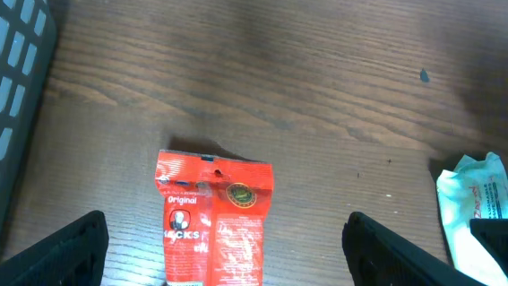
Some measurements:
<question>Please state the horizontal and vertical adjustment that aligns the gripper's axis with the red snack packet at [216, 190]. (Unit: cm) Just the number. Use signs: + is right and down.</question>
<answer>(-1, 9)</answer>
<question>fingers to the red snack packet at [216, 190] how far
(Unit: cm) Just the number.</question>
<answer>16</answer>
